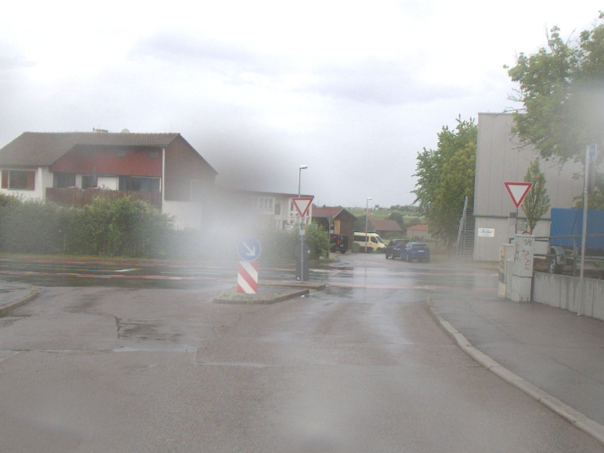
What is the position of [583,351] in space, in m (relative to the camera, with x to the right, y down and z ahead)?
(3.88, 1.64, 10.61)

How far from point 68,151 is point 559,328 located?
50.3 m

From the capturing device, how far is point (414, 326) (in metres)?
14.1

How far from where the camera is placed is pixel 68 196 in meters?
56.6

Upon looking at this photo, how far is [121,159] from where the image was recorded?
58735 millimetres

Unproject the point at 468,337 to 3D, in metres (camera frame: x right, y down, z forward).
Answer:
(2.58, 1.65, 11.98)

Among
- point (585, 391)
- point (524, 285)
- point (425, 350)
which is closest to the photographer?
point (585, 391)

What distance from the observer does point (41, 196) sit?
5702 cm

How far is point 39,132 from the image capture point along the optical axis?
61957 millimetres

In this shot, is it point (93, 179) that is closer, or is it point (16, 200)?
point (16, 200)

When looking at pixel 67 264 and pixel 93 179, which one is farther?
pixel 93 179

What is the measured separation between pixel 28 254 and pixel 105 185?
12571mm

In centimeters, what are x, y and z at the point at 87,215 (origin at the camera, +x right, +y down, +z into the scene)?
(-1336, -66, 4880)

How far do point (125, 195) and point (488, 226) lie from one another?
27.1m

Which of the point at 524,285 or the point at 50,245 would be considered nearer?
the point at 524,285

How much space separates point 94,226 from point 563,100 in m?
33.5

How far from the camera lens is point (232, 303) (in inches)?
750

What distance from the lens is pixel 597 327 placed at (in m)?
13.1

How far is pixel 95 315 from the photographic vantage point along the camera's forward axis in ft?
49.3

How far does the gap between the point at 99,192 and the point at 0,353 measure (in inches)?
1870

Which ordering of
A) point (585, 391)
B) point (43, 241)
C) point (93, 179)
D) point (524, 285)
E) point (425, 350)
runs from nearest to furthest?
1. point (585, 391)
2. point (425, 350)
3. point (524, 285)
4. point (43, 241)
5. point (93, 179)

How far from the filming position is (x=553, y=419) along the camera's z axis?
674 centimetres

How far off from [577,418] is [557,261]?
12683mm
